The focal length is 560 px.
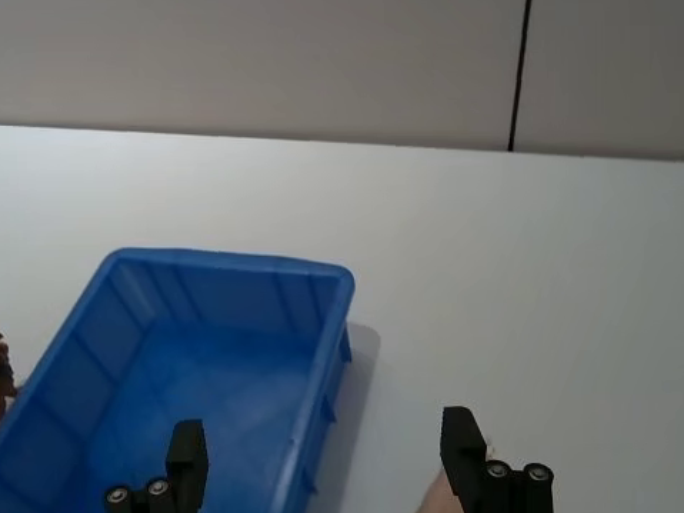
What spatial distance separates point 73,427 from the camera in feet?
1.145

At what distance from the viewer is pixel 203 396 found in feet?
1.253

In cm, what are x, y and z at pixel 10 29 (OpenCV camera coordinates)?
(-35.8, -24.6, 59.5)

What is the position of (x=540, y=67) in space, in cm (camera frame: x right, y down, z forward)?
(16.0, -15.2, 47.2)

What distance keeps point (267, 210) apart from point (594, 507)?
343 mm

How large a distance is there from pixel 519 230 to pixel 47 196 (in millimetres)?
469

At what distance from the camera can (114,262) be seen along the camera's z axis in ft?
1.268

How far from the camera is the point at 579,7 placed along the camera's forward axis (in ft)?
1.421

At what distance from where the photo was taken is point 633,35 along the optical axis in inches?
17.17

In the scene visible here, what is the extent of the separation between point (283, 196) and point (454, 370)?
237 mm

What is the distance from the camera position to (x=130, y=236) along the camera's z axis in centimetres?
51.7

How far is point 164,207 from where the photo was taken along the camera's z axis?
21.20 inches

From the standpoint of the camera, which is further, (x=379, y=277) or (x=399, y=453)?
(x=379, y=277)

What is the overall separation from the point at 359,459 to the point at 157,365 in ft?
0.541

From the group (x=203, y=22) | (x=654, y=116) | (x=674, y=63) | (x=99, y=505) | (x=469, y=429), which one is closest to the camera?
(x=469, y=429)

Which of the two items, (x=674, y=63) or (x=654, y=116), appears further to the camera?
(x=654, y=116)

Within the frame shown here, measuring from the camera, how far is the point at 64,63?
23.95 inches

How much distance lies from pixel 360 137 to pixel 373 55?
0.294 feet

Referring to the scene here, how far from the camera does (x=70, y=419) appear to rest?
346 millimetres

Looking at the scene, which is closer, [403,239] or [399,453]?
[399,453]

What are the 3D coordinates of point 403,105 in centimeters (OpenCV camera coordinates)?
(5.6, -14.0, 53.3)

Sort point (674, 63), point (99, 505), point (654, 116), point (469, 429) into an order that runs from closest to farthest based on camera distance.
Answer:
point (469, 429) → point (99, 505) → point (674, 63) → point (654, 116)

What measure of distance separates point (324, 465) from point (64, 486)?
0.168 metres
